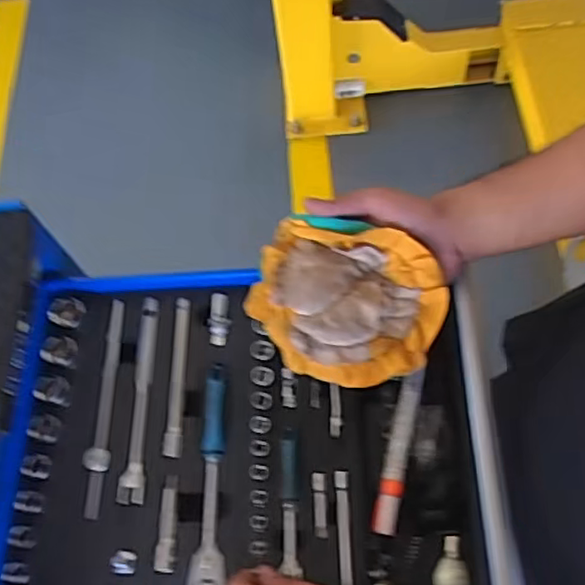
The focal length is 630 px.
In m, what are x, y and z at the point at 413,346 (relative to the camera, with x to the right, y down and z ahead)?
(0.096, 0.043, 0.496)

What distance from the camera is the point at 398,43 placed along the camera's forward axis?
5.738ft

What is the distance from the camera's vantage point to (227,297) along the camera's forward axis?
0.593 meters

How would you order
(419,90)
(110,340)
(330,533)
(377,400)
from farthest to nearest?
(419,90)
(110,340)
(377,400)
(330,533)

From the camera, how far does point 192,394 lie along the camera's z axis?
0.565 meters

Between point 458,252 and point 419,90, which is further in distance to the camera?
point 419,90

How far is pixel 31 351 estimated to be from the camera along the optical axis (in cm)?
56.9

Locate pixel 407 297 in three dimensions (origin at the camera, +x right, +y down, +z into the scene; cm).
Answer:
(9.6, 0.4, 51.9)

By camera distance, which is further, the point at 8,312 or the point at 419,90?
the point at 419,90

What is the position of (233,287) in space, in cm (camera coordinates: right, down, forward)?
(-5.6, -0.5, 60.1)

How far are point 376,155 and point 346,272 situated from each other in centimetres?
145.7

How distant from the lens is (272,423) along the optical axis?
53.5cm

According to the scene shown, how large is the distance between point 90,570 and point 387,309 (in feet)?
1.034

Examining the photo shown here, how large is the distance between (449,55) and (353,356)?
62.79 inches

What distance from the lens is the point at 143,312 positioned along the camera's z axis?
1.968 feet

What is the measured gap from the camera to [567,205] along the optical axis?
48.7 centimetres

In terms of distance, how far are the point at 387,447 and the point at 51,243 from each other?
1.205 feet

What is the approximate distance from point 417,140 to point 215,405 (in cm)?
155.8

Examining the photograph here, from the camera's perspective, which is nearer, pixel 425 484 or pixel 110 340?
pixel 425 484

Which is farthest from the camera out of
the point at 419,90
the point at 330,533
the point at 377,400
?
the point at 419,90

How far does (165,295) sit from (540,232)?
34.7 centimetres

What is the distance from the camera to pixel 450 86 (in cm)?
191.2

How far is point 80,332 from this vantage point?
60.2 centimetres
